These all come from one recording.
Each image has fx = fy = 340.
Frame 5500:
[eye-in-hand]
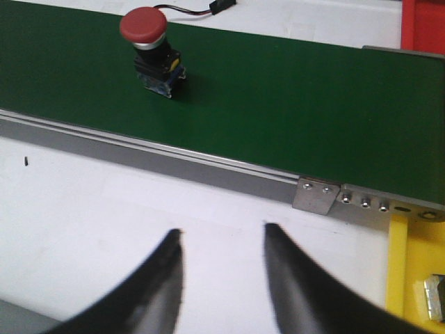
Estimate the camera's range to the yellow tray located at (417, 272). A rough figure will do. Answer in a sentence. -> From the lens, the yellow tray located at (417, 272) is about 30 centimetres away.
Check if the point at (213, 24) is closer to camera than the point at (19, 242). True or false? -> False.
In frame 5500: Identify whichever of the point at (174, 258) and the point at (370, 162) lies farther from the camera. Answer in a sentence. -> Between the point at (174, 258) and the point at (370, 162), the more distant from the lens is the point at (370, 162).
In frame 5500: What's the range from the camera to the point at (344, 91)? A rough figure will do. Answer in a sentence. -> The point at (344, 91) appears at a camera distance of 32 centimetres.
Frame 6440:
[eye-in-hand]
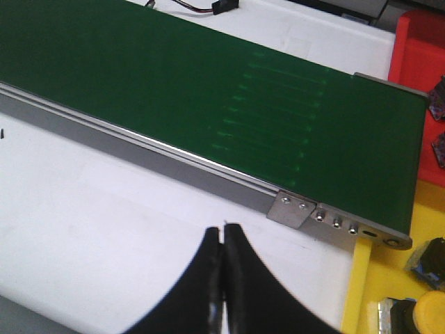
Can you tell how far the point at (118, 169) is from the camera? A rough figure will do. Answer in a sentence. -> In this image, the depth of the point at (118, 169) is roughly 37 centimetres.
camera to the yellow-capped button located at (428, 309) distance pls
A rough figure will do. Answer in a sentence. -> The depth at the yellow-capped button located at (428, 309) is 25 centimetres.
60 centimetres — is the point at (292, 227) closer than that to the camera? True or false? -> True.
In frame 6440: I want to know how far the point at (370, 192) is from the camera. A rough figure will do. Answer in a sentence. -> The distance between the lens and the point at (370, 192) is 30 centimetres.
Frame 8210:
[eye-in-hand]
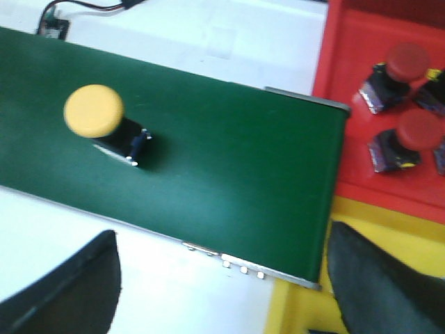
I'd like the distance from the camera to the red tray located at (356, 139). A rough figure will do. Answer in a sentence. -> Looking through the camera, the red tray located at (356, 139) is about 37 centimetres away.
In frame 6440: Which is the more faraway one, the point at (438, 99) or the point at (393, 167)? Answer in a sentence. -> Of the point at (438, 99) and the point at (393, 167), the one sitting further away is the point at (438, 99).
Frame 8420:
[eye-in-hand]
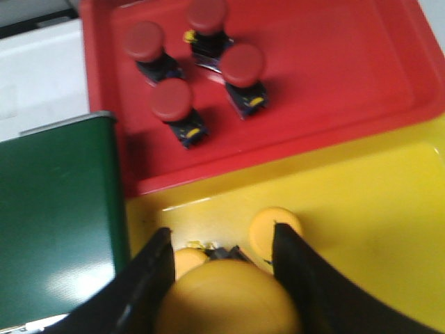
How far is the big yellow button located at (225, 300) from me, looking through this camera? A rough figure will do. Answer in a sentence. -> The camera sees the big yellow button located at (225, 300) at a depth of 8 centimetres.
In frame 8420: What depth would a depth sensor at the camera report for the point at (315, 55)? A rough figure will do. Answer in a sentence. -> Measured from the camera, the point at (315, 55) is 36 centimetres away.
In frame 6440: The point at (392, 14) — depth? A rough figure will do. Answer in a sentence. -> By my estimate, the point at (392, 14) is 49 centimetres from the camera.
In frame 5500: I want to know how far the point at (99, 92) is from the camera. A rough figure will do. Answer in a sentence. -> The point at (99, 92) is at a depth of 34 centimetres.
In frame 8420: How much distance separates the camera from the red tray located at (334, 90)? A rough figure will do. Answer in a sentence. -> The red tray located at (334, 90) lies at roughly 34 centimetres from the camera.
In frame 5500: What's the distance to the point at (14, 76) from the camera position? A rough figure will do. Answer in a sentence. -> The camera sees the point at (14, 76) at a depth of 36 centimetres.
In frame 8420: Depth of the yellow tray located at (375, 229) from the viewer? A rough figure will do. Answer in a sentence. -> The photo places the yellow tray located at (375, 229) at a depth of 30 centimetres.
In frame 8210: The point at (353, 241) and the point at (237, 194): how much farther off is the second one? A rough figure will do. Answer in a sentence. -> Relative to the point at (353, 241), the point at (237, 194) is further back by 19 centimetres.
